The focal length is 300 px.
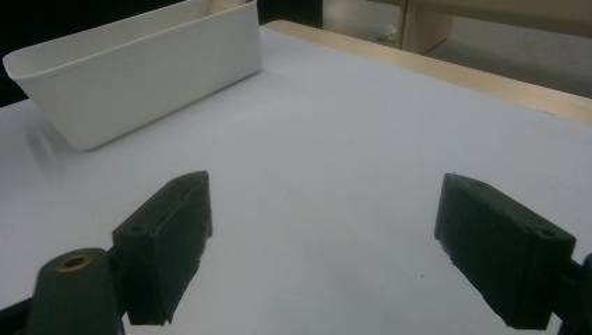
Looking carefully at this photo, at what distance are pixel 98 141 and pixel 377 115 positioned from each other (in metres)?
0.31

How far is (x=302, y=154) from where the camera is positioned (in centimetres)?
30.1

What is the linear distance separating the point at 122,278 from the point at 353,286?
16.5 centimetres

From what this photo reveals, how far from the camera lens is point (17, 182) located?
31.1 centimetres

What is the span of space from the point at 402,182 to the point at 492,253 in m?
0.19

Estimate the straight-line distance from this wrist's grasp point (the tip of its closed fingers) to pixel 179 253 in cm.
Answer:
5.5

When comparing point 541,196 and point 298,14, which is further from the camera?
point 298,14

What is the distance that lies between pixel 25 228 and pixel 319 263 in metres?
0.26

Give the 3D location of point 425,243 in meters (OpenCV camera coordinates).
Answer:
(0.093, 0.055, 0.217)

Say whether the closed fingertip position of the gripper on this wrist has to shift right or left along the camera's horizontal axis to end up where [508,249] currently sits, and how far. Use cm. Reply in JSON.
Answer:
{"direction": "right", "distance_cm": 3.9}

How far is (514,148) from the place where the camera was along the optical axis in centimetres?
27.6

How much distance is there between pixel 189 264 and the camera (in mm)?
80

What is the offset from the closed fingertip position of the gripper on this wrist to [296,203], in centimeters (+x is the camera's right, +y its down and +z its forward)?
(-0.8, 2.4, 14.5)

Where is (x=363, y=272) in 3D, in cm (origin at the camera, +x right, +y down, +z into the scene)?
(4.6, 7.2, 20.7)

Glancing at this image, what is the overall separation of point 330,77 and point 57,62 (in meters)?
0.33

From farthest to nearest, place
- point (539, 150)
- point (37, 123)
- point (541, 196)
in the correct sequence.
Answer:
point (37, 123), point (539, 150), point (541, 196)

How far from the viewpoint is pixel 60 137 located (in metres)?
0.36

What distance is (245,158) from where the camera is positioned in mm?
305

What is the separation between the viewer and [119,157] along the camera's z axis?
0.33m

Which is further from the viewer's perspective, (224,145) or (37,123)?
(37,123)

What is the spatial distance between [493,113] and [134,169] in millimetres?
378

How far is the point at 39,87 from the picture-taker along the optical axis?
28.2 cm

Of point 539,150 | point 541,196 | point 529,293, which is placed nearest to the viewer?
point 529,293

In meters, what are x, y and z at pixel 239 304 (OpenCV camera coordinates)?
(-0.037, 0.091, 0.199)

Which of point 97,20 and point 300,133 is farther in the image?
point 97,20

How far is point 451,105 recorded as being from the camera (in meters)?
0.34

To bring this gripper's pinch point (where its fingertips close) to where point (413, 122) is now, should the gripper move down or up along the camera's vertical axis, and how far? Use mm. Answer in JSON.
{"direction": "up", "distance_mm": 54}
